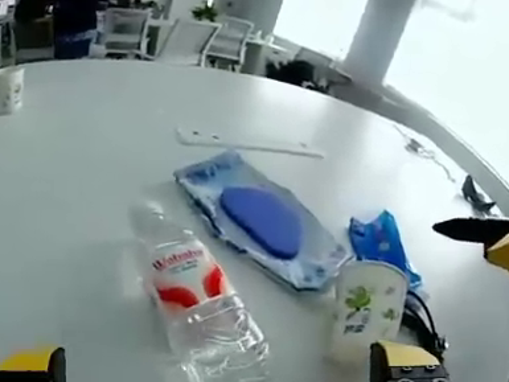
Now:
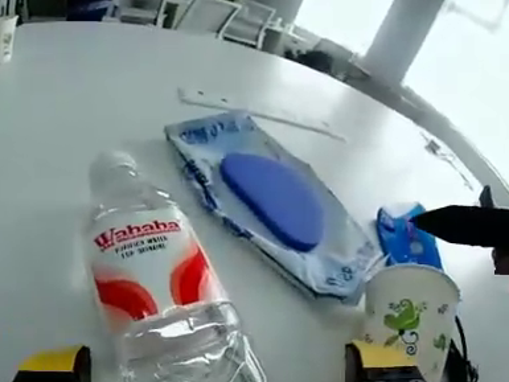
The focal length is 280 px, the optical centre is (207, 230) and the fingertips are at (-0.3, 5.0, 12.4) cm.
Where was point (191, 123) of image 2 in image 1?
[193, 167]
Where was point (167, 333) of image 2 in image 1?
[202, 317]
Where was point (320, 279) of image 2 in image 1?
[300, 278]
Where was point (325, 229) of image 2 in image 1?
[303, 240]
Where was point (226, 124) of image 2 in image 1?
[221, 164]
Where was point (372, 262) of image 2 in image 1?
[341, 262]
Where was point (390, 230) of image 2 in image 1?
[360, 235]
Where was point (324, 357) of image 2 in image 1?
[306, 330]
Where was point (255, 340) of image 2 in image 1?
[256, 319]
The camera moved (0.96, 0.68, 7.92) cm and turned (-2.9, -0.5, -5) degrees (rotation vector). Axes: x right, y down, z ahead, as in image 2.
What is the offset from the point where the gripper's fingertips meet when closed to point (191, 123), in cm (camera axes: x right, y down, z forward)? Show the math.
Match in image 1: (193, 167)
Lens distortion: too large to triangulate
Estimated depth ~ 25.2 cm
Right of the camera ~ -1.6 cm
Down from the camera ~ -10.2 cm
From the fingertips = (right, down, depth) - fingertips = (-1.6, -10.2, 25.2) - (-0.3, 5.0, 12.4) = (-1.3, -15.2, 12.8) cm
Between the fingers? no
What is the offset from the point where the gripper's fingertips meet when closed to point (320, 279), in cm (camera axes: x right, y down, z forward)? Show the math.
Match in image 1: (300, 278)
Lens distortion: too large to triangulate
Estimated depth ~ 18.3 cm
Right of the camera ~ 7.9 cm
Down from the camera ~ 3.4 cm
From the fingertips = (right, down, depth) - fingertips = (7.9, 3.4, 18.3) - (-0.3, 5.0, 12.4) = (8.2, -1.6, 5.9) cm
Between the fingers? no
